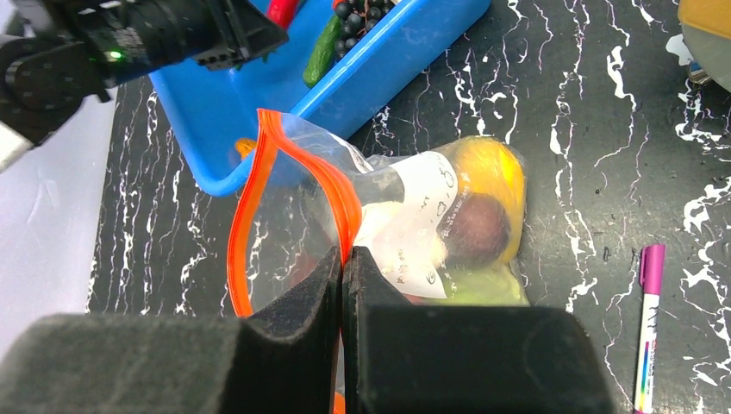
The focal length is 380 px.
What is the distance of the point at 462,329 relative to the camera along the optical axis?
33mm

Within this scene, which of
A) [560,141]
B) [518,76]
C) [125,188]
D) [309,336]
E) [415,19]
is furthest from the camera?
[125,188]

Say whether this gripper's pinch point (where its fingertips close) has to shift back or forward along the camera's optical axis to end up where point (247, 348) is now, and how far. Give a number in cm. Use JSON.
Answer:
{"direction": "back", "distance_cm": 10.8}

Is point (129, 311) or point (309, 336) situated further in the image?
point (129, 311)

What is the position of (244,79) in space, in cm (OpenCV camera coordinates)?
(-18.4, -19.9, 56.4)

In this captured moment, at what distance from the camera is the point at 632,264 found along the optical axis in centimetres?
31.8

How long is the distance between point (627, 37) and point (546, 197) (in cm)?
16.8

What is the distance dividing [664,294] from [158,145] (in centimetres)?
71.3

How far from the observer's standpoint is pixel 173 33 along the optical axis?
32.8cm

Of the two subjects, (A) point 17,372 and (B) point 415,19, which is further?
(B) point 415,19

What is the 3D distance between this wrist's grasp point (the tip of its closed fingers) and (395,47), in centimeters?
27.1

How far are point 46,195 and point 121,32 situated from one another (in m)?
0.51

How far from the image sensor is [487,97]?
39.9cm

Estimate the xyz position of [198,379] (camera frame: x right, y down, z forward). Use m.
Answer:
(-0.014, 0.014, 0.032)

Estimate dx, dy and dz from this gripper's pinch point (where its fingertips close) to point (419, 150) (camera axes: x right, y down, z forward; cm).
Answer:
(6.9, -8.5, 27.4)

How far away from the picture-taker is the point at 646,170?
32.5cm

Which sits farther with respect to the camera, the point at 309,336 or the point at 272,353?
the point at 309,336

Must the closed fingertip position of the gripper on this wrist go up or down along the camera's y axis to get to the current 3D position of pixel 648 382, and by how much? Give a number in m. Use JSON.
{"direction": "down", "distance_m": 0.120}

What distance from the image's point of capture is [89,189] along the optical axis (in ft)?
2.28

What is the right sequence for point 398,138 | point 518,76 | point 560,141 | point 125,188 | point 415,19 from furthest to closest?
point 125,188 > point 398,138 > point 518,76 > point 560,141 > point 415,19

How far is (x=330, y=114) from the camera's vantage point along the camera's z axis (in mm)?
382

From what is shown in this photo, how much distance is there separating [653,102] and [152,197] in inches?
27.00

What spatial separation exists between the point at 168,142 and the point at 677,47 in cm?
68.0

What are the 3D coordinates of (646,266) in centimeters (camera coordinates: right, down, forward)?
(23.4, 4.6, 30.8)

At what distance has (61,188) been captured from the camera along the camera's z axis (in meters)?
0.66

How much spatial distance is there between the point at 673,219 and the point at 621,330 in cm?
10.3

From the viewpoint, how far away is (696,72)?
31.2cm
